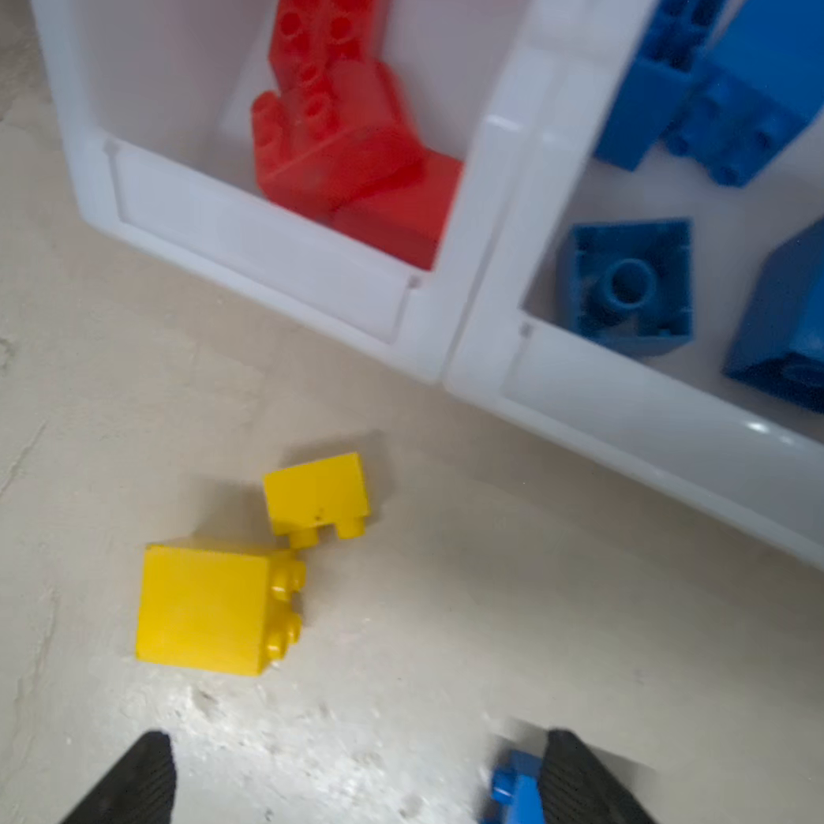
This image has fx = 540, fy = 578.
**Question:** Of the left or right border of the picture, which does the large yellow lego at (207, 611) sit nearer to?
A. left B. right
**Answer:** A

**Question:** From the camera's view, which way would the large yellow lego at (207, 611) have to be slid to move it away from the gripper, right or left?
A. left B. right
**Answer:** A

